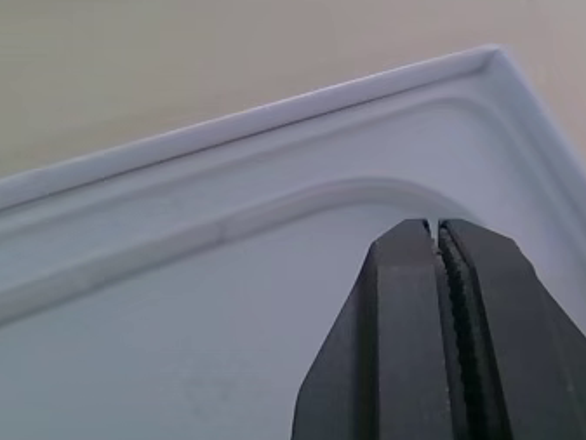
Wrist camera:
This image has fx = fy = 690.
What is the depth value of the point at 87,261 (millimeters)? 145
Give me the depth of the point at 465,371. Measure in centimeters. 6.6
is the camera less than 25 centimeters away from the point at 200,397 yes
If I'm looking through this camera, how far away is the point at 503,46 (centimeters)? 19.6
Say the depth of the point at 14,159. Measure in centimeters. 15.6
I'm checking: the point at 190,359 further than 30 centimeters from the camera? no
